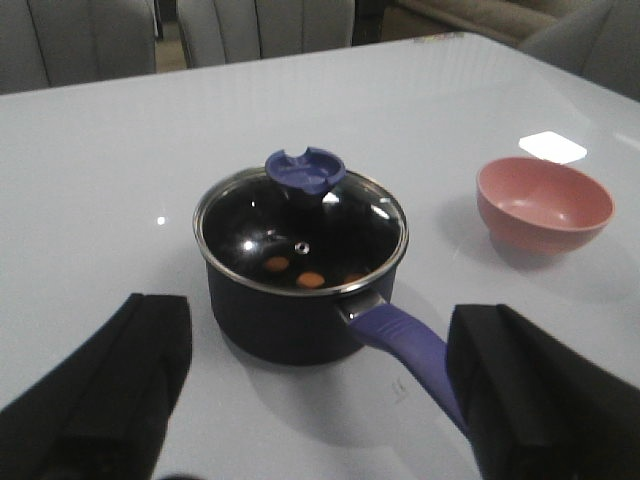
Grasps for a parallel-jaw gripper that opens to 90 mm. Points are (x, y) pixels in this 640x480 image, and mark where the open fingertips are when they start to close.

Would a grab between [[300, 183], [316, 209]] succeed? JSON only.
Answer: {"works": false, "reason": "too_narrow"}

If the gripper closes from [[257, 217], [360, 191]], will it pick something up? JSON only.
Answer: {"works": true}

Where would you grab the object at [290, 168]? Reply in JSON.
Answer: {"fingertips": [[257, 204], [351, 183]]}

